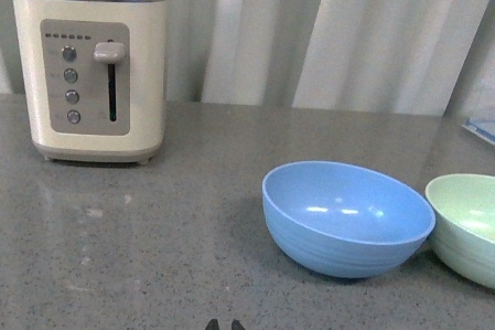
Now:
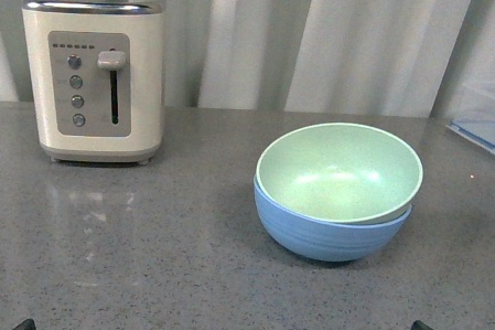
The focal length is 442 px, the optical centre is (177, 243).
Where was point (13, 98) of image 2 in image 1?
[6, 90]
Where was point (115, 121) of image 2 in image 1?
[113, 119]
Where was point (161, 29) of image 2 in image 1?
[163, 19]
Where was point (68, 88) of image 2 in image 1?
[62, 82]
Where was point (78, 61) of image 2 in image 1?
[73, 53]
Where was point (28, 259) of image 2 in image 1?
[15, 272]
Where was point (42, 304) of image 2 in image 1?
[29, 325]
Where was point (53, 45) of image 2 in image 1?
[46, 35]
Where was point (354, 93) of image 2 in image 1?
[365, 89]
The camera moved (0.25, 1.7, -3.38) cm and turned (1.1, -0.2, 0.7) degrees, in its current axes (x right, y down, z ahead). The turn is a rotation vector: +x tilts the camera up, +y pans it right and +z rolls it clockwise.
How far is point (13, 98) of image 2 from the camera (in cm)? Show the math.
In image 1: (6, 90)
Lens distortion: small
Corrected for the turn = (6, 90) rotated by (-1.1, 0.2, -0.7) degrees = (7, 102)
Parallax in x = 7 - 13 = -6 px, too small to triangulate
Estimated depth ≈ 76.4 cm
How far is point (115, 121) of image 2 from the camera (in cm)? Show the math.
In image 1: (113, 119)
Lens distortion: small
Corrected for the turn = (113, 119) rotated by (-1.1, 0.2, -0.7) degrees = (113, 129)
Parallax in y = 129 - 121 = 8 px, too small to triangulate
Estimated depth ≈ 49.6 cm
